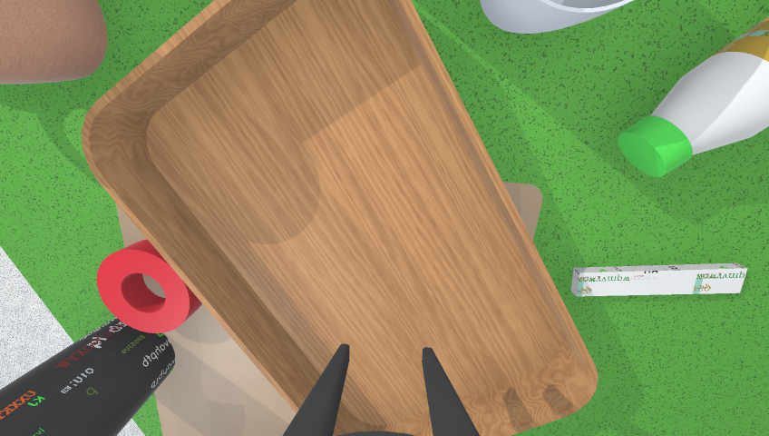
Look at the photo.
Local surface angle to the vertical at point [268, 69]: 90 degrees
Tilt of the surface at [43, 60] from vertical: 6 degrees
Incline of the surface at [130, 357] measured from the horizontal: 87 degrees
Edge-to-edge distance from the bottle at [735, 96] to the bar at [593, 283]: 6.6 centimetres
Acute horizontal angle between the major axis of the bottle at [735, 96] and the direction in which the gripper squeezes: 41 degrees
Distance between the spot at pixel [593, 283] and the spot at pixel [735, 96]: 11.9 centimetres
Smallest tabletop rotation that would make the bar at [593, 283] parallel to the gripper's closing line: 5 degrees
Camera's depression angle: 72 degrees
